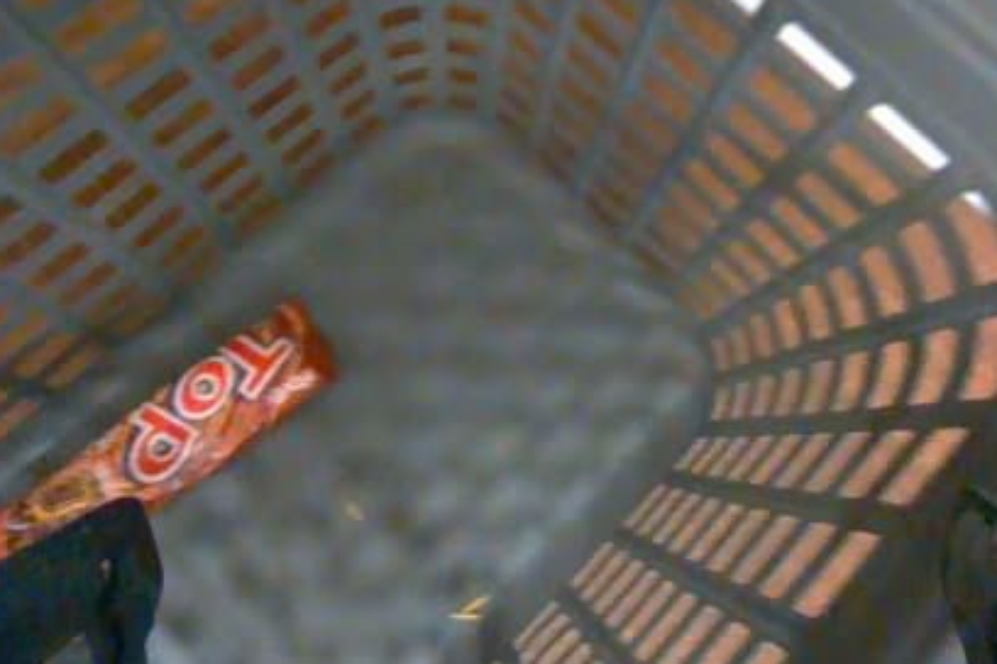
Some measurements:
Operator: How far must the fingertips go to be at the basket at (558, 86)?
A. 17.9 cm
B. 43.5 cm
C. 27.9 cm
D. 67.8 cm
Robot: C
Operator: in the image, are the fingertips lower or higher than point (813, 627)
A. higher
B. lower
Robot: A
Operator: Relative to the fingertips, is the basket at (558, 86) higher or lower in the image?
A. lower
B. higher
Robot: B
